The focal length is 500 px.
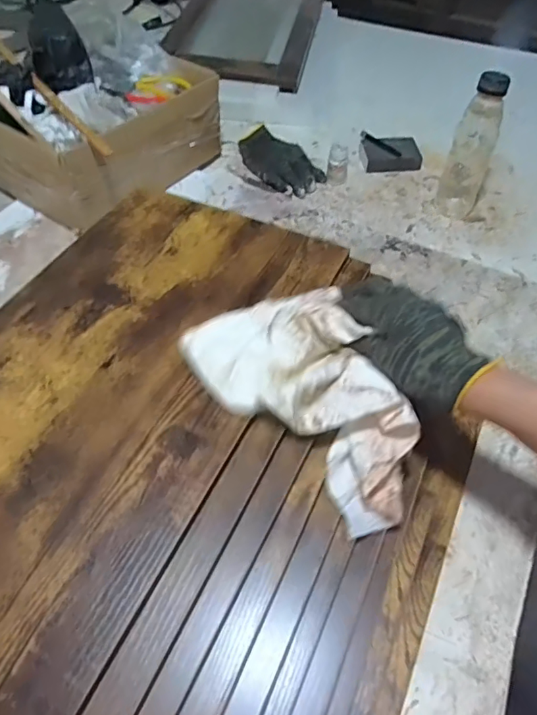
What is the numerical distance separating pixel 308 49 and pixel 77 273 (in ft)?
2.803

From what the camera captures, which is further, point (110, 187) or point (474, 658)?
point (110, 187)

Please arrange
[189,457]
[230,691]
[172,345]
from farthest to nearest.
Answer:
[172,345], [189,457], [230,691]

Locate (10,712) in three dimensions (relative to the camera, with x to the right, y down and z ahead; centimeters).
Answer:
(-15.2, 20.9, 29.1)

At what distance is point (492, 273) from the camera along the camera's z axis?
0.732 m

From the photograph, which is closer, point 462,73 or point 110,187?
point 110,187

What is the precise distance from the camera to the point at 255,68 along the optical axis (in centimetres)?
104.0

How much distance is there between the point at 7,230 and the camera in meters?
0.762

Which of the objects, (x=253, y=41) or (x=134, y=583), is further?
(x=253, y=41)

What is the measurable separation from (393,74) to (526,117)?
1.042 ft

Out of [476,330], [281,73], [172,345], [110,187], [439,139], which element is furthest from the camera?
[281,73]

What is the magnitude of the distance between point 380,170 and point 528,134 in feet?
1.469

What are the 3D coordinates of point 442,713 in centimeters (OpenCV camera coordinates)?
(14.0, 28.6, 38.7)

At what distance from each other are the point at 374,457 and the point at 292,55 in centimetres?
96.0

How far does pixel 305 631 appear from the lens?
0.373 m

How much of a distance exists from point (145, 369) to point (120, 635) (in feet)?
0.700

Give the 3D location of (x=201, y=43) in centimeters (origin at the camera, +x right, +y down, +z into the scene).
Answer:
(-14.5, -67.9, 112.3)

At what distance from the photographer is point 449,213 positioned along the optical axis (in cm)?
82.9

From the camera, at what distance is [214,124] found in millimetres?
878

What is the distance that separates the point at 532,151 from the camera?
1036 mm

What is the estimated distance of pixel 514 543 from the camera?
47.2 cm

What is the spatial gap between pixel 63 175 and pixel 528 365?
0.648m

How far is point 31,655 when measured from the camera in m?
0.308
